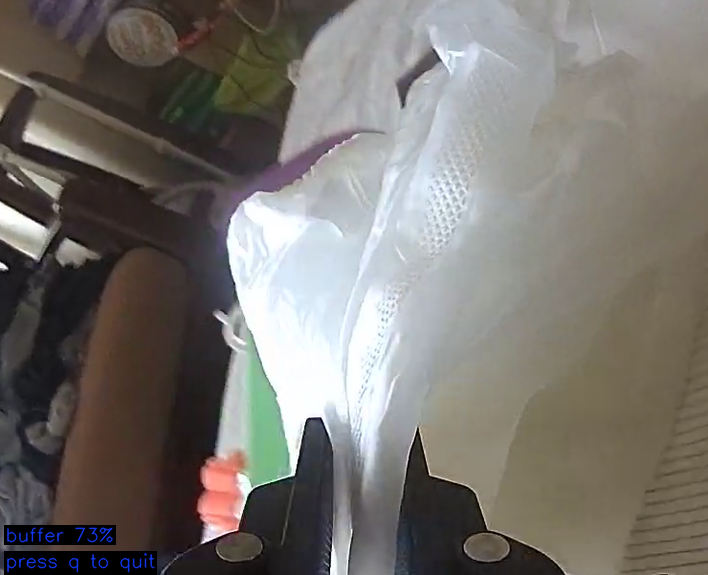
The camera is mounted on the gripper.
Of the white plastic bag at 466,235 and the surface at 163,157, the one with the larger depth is the surface at 163,157.
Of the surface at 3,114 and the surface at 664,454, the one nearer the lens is the surface at 664,454.
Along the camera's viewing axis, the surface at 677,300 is 20.6 centimeters out.
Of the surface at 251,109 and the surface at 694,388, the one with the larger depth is the surface at 251,109.
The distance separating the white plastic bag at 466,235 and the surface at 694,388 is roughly 14.4 centimeters.
